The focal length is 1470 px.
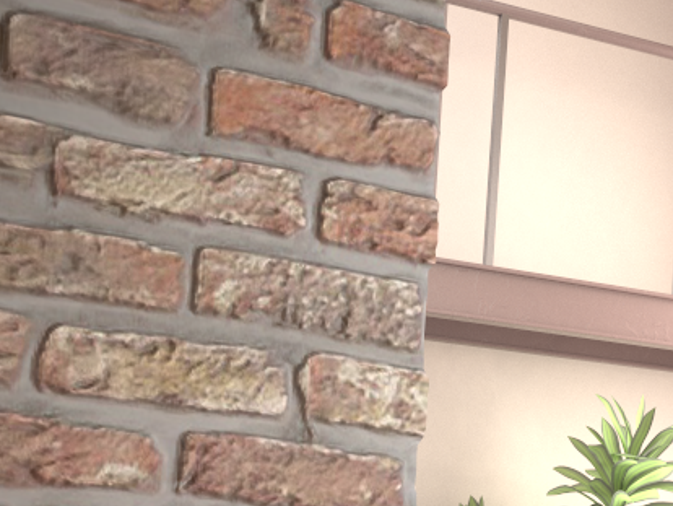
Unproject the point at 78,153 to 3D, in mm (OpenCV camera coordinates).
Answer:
(-211, -76, 1296)

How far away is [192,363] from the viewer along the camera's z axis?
51.5 inches

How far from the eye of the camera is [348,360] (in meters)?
1.37

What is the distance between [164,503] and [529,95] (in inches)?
223

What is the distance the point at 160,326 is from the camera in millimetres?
1308

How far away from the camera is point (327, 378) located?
1.35 meters

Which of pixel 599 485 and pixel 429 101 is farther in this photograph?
pixel 599 485

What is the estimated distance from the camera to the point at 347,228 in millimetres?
1383

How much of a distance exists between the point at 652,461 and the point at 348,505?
4580 mm

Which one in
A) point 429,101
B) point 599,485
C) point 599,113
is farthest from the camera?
point 599,113

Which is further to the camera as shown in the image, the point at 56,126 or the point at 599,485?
the point at 599,485

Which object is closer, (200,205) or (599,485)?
(200,205)

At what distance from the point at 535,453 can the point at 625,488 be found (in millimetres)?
646

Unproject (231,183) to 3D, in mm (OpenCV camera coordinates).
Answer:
(-90, -56, 1345)

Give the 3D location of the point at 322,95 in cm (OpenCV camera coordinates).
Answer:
(-1, -13, 139)

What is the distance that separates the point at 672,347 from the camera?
5940mm

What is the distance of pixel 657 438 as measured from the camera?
5.81 m

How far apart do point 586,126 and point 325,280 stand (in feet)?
18.6

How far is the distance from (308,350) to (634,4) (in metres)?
5.99

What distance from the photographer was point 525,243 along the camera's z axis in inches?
263

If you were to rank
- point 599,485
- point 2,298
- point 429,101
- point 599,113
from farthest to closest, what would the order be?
1. point 599,113
2. point 599,485
3. point 429,101
4. point 2,298

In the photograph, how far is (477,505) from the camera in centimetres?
586

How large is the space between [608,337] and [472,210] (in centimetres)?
104
